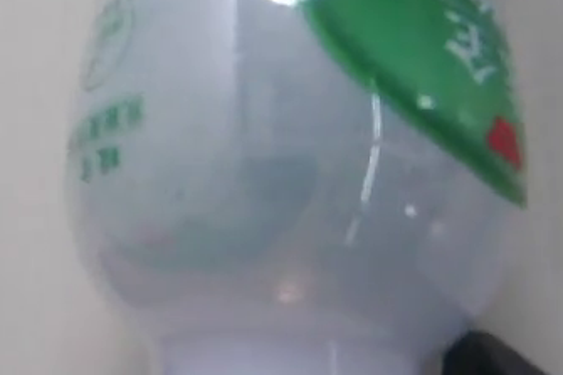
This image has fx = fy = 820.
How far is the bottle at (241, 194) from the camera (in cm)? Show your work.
True span ≈ 5.6 cm
Opposite edges: (69, 194), (523, 194)
Span in the image = 523 - 69 = 454 px
Depth = focal length * true span / span in the image = 820 * 5.6 / 454 = 10.1 cm
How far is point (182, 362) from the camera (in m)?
0.096
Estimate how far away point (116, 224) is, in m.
0.096
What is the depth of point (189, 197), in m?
0.093
